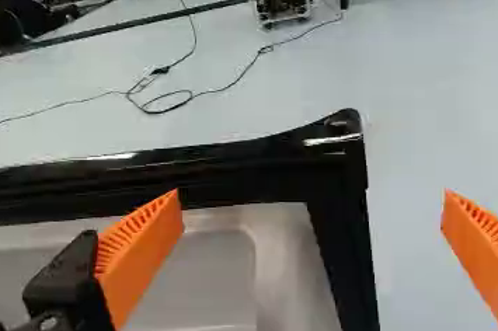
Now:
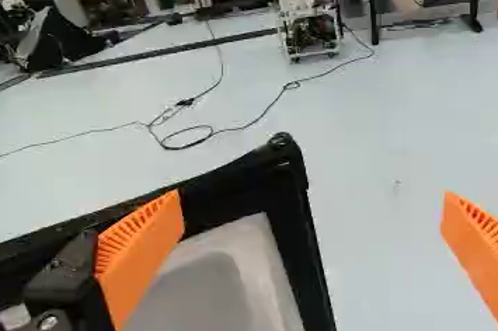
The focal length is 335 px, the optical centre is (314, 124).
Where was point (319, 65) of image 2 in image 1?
[291, 29]
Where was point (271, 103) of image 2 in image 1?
[247, 67]
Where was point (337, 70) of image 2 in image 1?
[309, 34]
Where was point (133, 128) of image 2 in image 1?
[111, 97]
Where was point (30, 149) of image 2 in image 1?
[6, 123]
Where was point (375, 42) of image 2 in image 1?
[344, 6]
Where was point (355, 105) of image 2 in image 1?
[328, 64]
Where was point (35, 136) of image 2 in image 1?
[9, 111]
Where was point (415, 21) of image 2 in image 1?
out of view
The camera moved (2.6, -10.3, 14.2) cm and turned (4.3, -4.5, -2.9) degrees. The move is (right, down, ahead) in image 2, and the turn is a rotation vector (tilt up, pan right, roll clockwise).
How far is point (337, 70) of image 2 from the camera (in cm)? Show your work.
Match in image 1: (309, 34)
Lens distortion: small
With the camera's turn undone = (309, 34) rotated by (-4.3, 4.5, 2.9) degrees = (339, 61)
Disparity in y = 61 - 70 = -9 px, too small to triangulate
Depth by eye: about 263.8 cm
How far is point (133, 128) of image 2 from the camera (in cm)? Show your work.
Match in image 1: (111, 97)
Lens distortion: small
With the camera's turn undone = (111, 97) rotated by (-4.3, 4.5, 2.9) degrees = (147, 114)
Disparity in x = 147 - 133 = 14 px
Pixels from centre = 147 - 314 = -167 px
Depth = (focal length * move right - pixels from centre * move ahead) / disparity = (335 * 2.6 - (-167) * 14.2) / 14 = (871 - (-2371.4)) / 14 = 3242.4 / 14 = 231.6 cm
